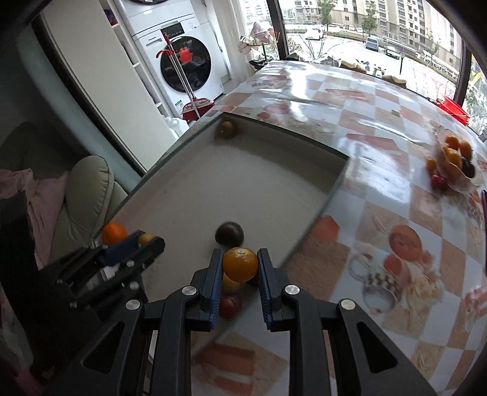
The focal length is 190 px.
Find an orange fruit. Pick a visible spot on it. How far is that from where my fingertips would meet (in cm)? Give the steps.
Where the fingertips would meet: at (240, 259), depth ≈ 12.9 cm
Orange fruit: at (240, 264), depth ≈ 10.4 cm
Ahead = object depth − fingertip depth = 10.4 − 12.9 = -2.5 cm
Right of the fingertips ≈ 0.0 cm
Down from the fingertips ≈ -0.4 cm
Total distance = √(ahead² + right² + down²) = √((-2.5)² + 0.0² + (-0.4)²) = 2.5 cm
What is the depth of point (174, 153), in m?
0.253
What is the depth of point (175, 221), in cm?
22.5
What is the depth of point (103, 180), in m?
0.496
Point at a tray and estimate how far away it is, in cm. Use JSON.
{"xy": [271, 179], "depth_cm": 22.5}
